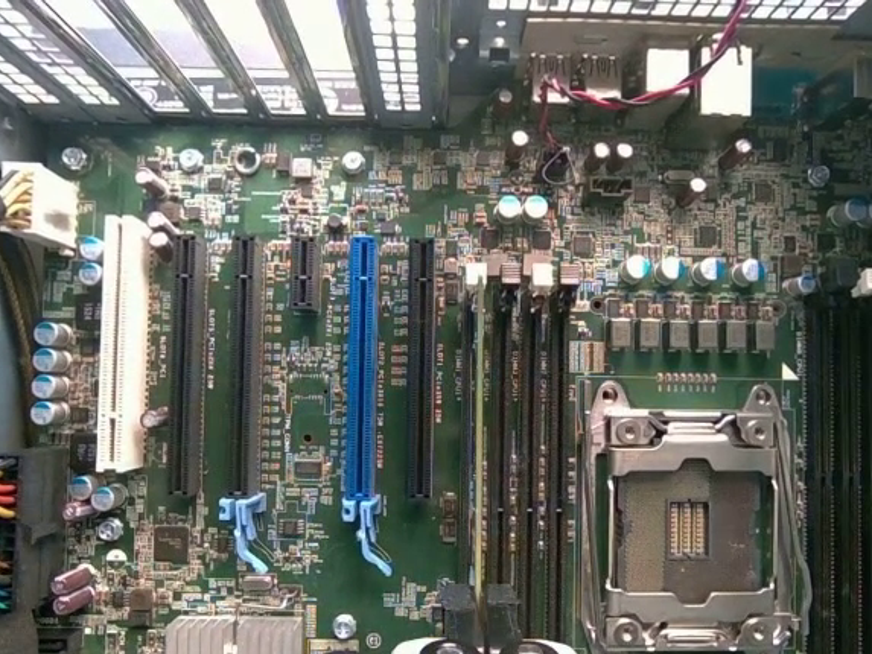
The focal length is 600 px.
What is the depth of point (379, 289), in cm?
21.8
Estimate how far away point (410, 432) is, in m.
0.211
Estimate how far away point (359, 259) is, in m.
0.209
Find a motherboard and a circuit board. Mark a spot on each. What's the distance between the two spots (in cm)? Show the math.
Motherboard: pixel (370, 371), depth ≈ 21.1 cm
Circuit board: pixel (436, 186), depth ≈ 22.0 cm
Gap across the image ≈ 7.2 cm
Depth gap = 22.0 − 21.1 = 0.9 cm
Straight-line distance = √(gap across the image² + depth gap²) = √(7.2² + 0.9²) = 7.3 cm
